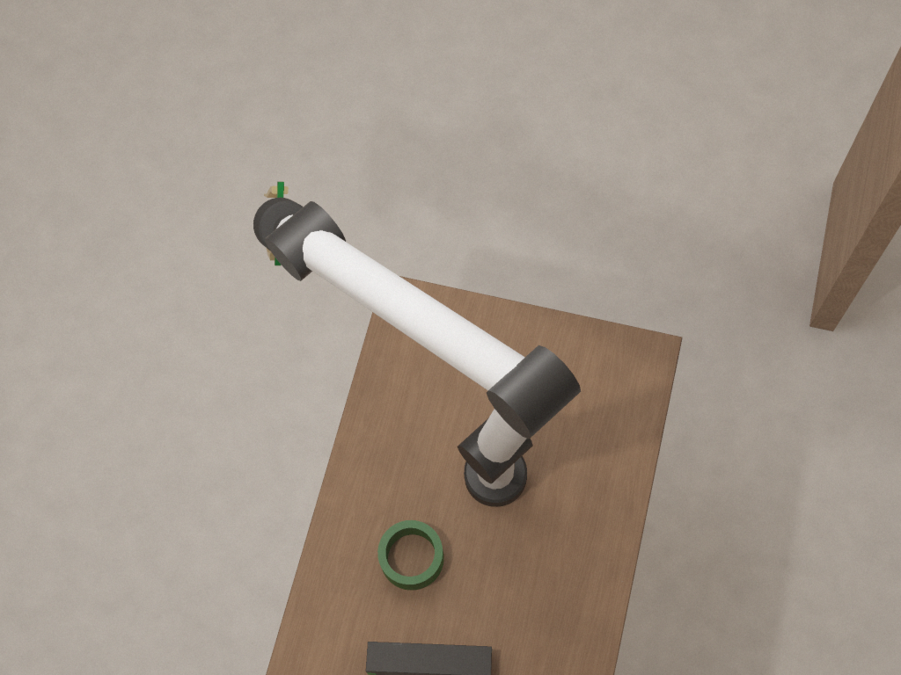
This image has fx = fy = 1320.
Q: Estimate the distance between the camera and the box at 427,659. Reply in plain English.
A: Roughly 198 centimetres from the viewpoint.
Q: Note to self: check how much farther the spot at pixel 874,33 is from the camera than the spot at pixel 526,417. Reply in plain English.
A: 172 centimetres behind.
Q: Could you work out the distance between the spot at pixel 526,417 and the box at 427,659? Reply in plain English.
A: About 61 centimetres.
